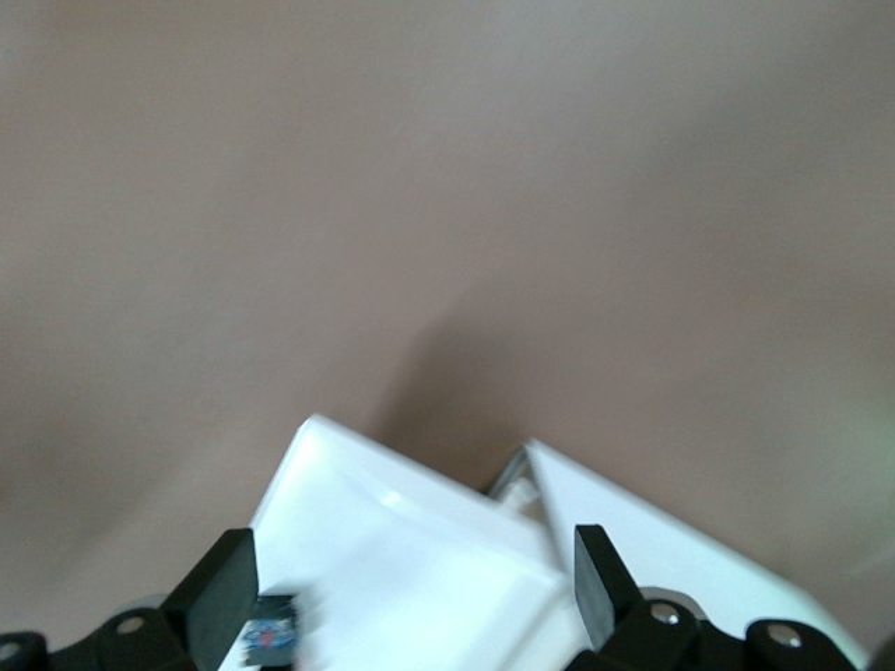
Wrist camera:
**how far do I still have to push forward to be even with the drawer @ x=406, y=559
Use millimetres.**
221 millimetres

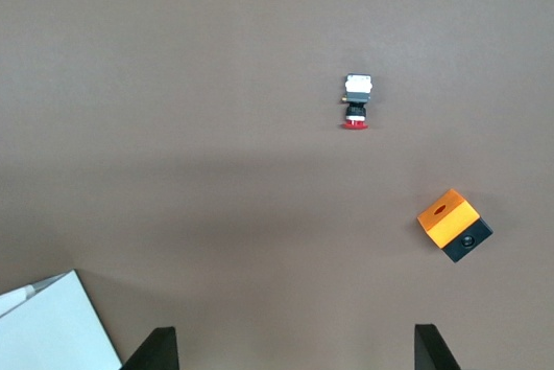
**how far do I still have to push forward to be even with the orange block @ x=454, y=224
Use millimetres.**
398 millimetres

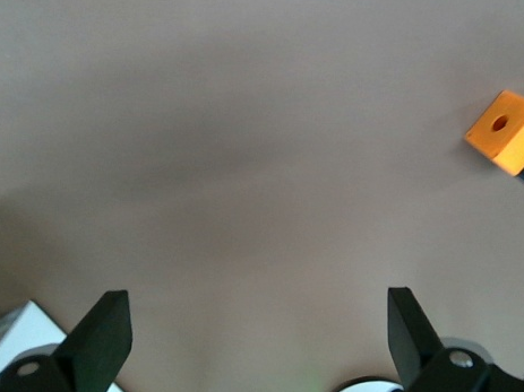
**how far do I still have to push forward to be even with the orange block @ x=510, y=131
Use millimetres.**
293 millimetres

